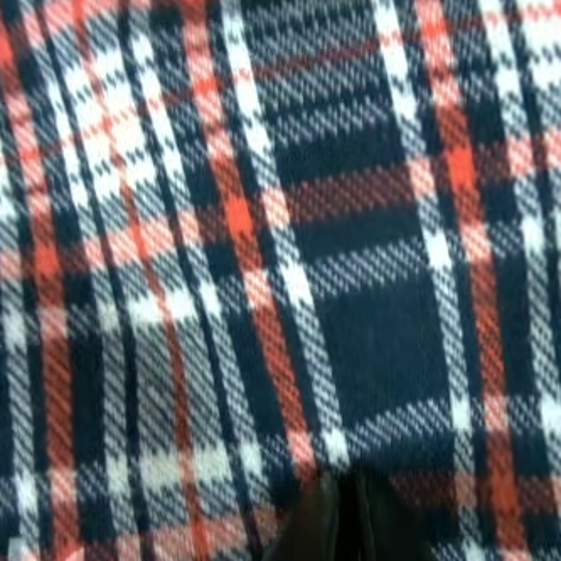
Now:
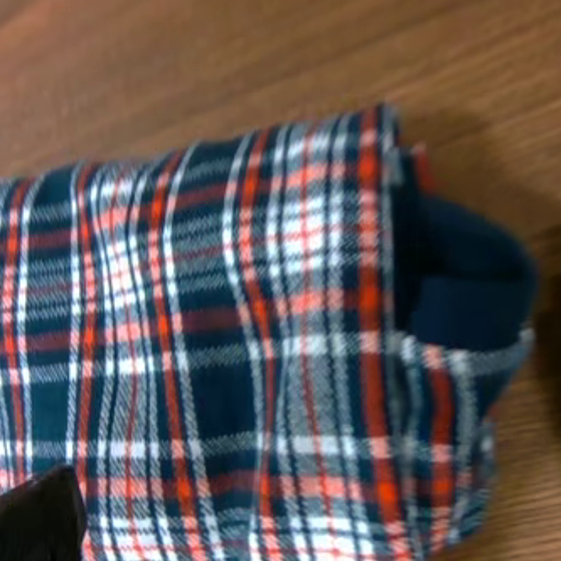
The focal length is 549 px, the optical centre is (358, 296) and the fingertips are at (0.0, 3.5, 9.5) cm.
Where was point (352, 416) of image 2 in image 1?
out of view
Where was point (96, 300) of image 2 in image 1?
[51, 187]
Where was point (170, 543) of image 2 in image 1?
out of view
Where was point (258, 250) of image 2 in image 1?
[464, 42]
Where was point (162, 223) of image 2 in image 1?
[216, 7]
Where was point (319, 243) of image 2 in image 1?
out of view
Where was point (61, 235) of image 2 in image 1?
out of view
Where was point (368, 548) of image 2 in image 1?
out of view
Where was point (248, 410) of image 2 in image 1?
[432, 360]
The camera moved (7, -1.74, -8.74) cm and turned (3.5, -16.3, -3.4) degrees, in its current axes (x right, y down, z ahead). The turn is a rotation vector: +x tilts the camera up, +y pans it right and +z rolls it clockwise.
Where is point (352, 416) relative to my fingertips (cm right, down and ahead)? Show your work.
In image 1: out of view, so can't triangulate
Depth by eye ≈ 14.3 cm
Right of the camera = (x - centre x) × depth / focal length = (352 - 358) × 14.3 / 549 = -0.2 cm
Down from the camera = (y - centre y) × depth / focal length = (416 - 296) × 14.3 / 549 = 3.1 cm
Offset = (right, down, depth) - fingertips = (-0.2, 3.1, 14.3) - (0.0, 3.5, 9.5) = (-0.2, -0.4, 4.8) cm
Between the fingers? no
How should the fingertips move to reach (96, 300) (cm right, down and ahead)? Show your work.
In image 1: (51, 187)
Lens distortion: small
With the camera's turn undone = (51, 187) rotated by (-3.5, 16.3, 3.4) degrees = (239, 219)
Shift in x = 239 - 96 = 143 px
Pixels from centre = 239 - 358 = -119 px
Depth = (focal length × move right - pixels from centre × move ahead) / shift = (549 × 7 - (-119) × (-8.74)) / 143 = (3843 - 1040.06) / 143 = 2802.94 / 143 = 19.6 cm
Right of the camera = (x - centre x) × depth / focal length = (96 - 358) × 19.6 / 549 = -9.4 cm
Down from the camera = (y - centre y) × depth / focal length = (300 - 296) × 19.6 / 549 = 0.1 cm
Offset = (right, down, depth) - fingertips = (-9.4, 0.1, 19.6) - (0.0, 3.5, 9.5) = (-9.4, -3.4, 10.1) cm
Between the fingers? no
